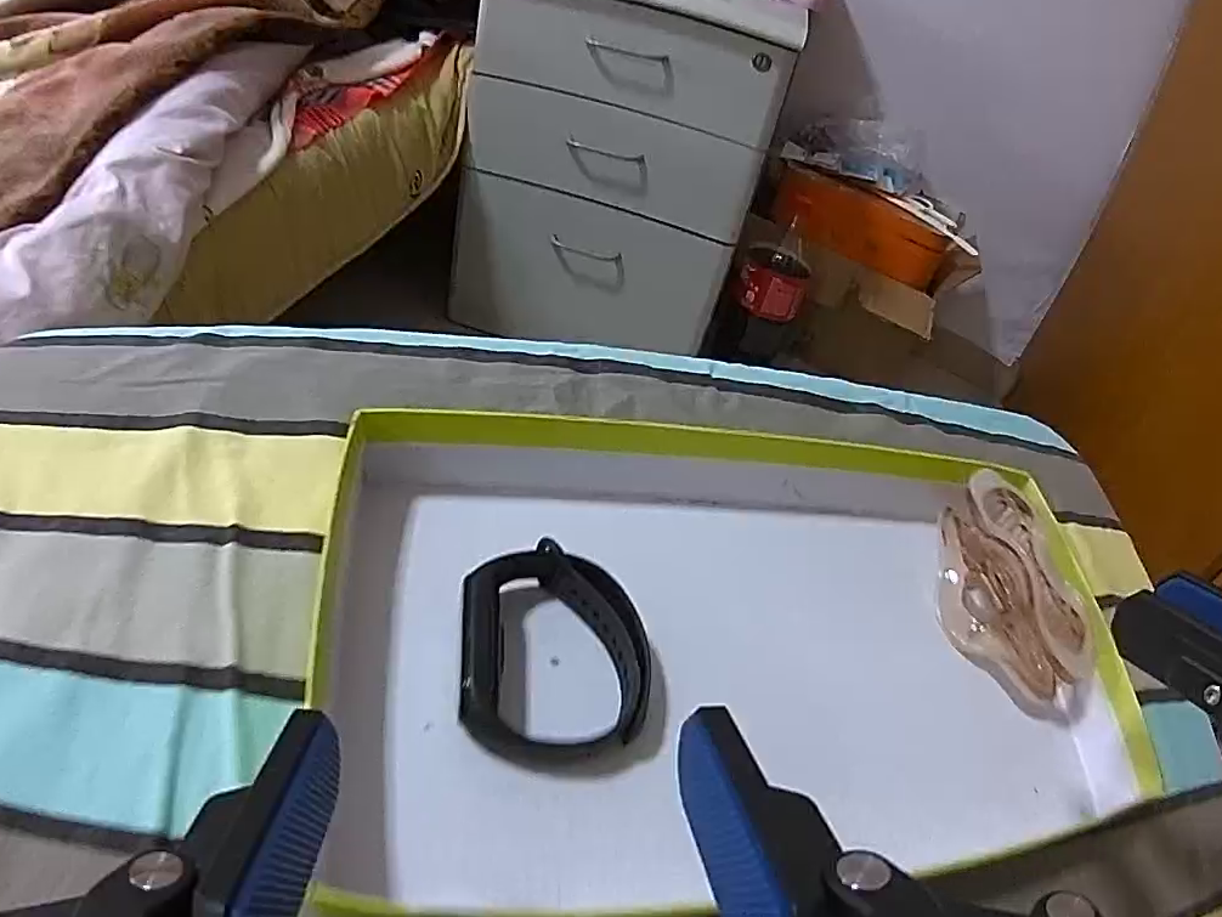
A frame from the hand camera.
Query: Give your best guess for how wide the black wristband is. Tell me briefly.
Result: Roughly 5.3 cm.
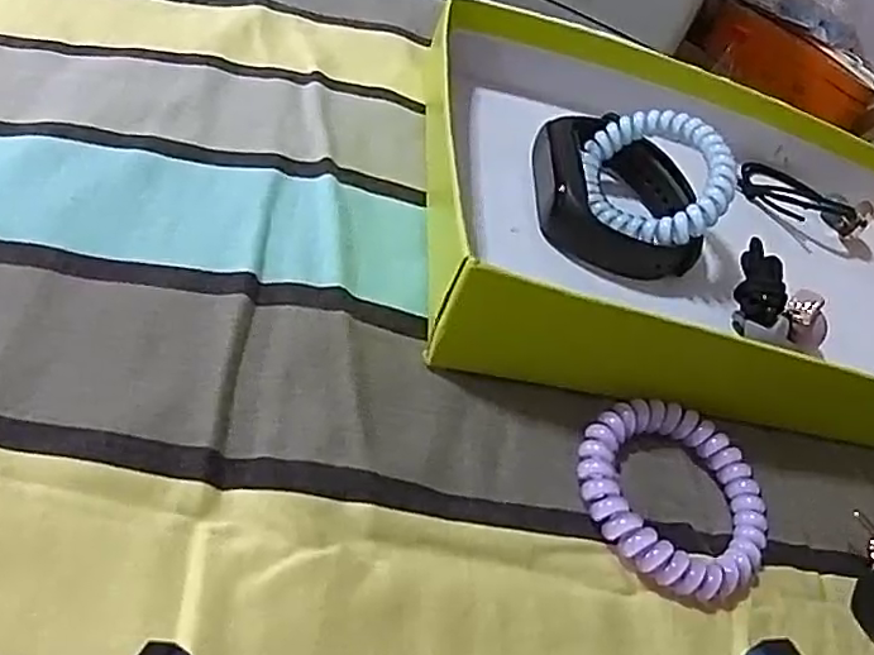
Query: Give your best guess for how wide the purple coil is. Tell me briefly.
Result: Roughly 5.4 cm.
